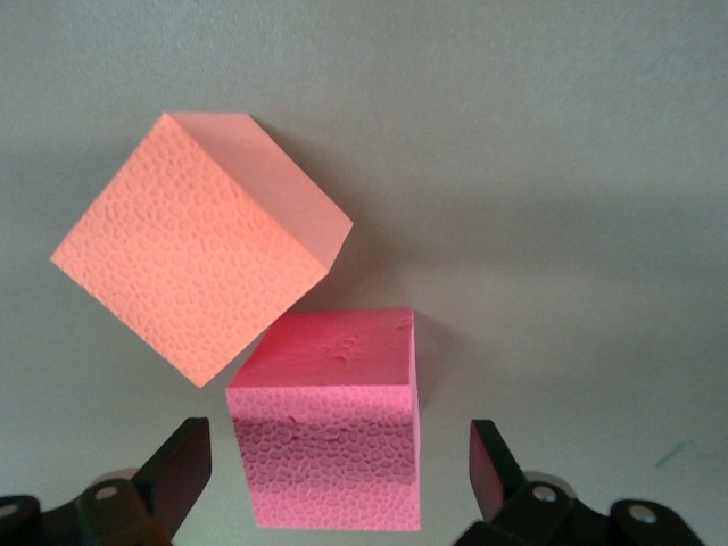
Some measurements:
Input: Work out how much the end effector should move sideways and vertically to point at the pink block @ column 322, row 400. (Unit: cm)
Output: 0.3 cm left, 2.8 cm up.
